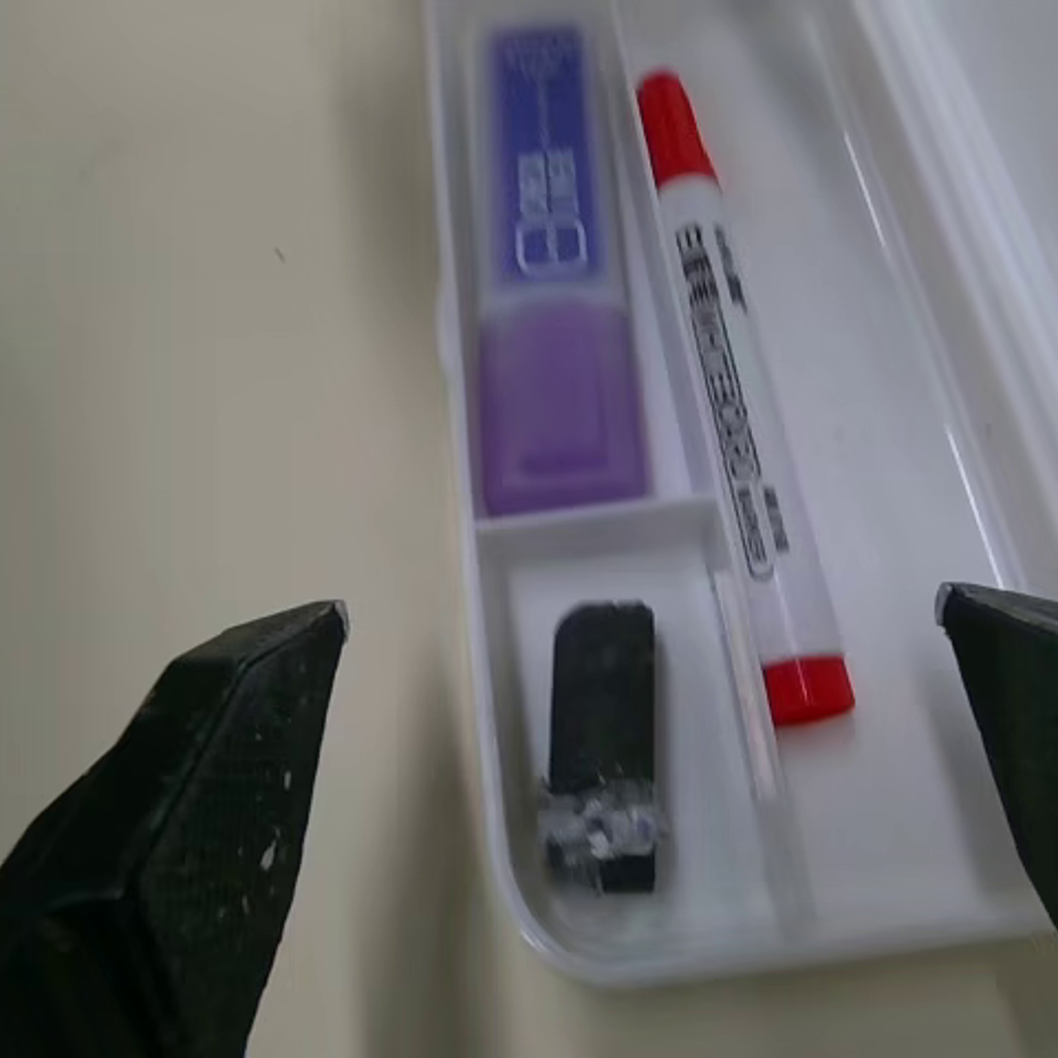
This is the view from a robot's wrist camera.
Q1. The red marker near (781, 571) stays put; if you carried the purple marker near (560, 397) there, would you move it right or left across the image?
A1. Right

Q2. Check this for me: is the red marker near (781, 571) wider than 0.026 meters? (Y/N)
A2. N

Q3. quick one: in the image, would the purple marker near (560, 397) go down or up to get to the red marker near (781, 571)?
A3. Down

